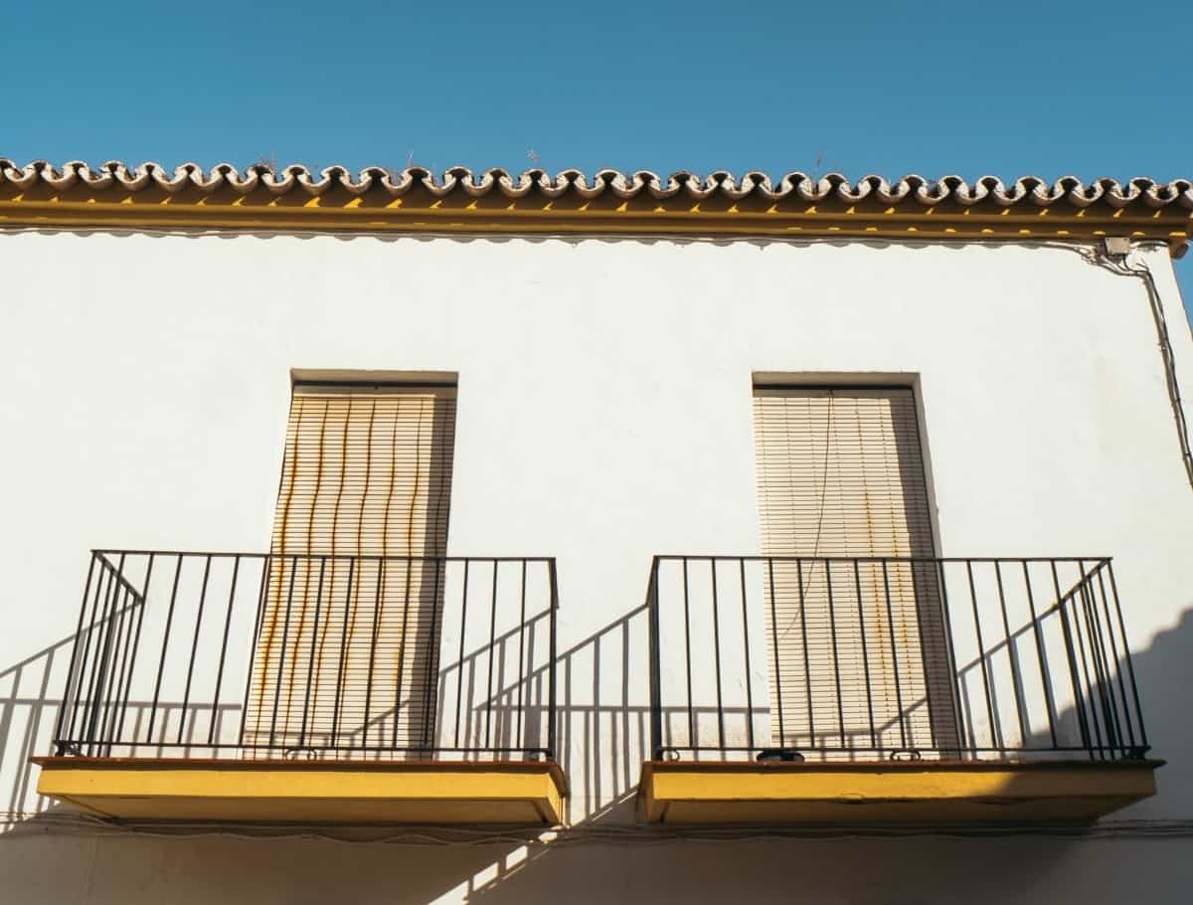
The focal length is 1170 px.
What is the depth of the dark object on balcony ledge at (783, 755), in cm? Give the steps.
Endpoints: (755, 757), (805, 757)
Actual span ≈ 23.3 cm
Apparent span = 805 − 755 = 50 px
Distance from the camera = focal length × actual span ÷ apparent span = 1170 × 23.3 ÷ 50 = 545.2 cm
